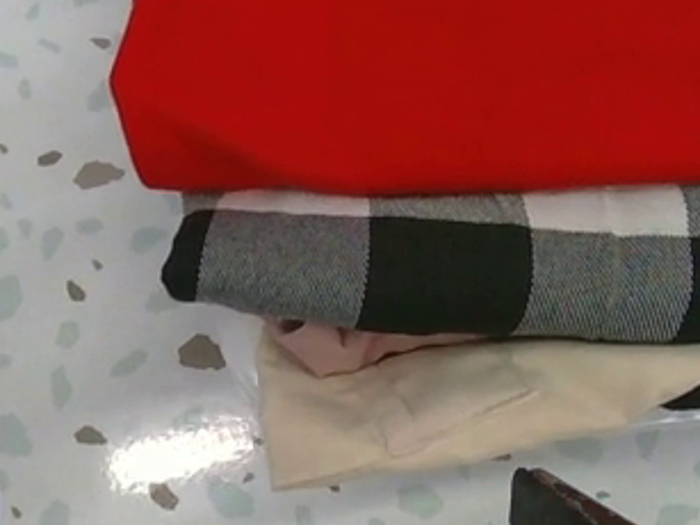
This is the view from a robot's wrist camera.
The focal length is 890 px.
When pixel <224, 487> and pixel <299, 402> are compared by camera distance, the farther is pixel <224, 487>.
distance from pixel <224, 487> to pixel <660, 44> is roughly 22.3 cm
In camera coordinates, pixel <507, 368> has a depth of 23.7 cm.
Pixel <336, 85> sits 23.7 cm from the camera.
